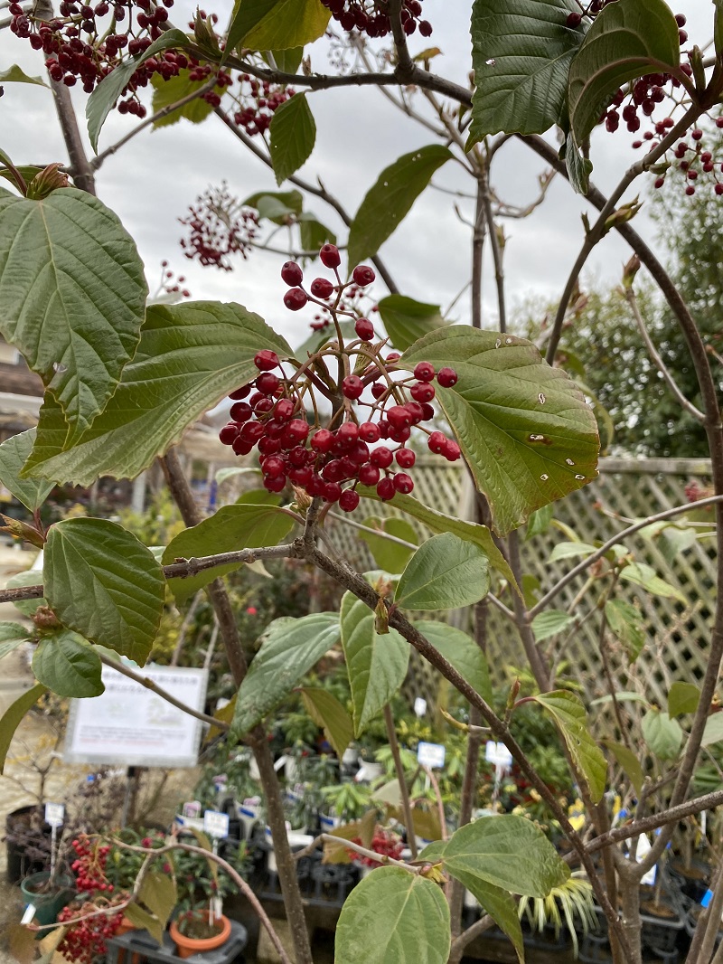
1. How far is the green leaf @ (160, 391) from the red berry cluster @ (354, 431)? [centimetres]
About 7.4 cm.
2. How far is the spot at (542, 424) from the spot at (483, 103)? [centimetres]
About 14.3 cm.
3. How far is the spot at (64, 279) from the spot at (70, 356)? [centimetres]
About 2.6 cm.
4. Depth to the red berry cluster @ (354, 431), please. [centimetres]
About 31.4 cm.
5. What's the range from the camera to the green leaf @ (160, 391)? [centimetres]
About 32.0 cm.
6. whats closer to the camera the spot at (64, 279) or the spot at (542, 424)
The spot at (64, 279).
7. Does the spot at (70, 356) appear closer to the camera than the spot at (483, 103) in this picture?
Yep.
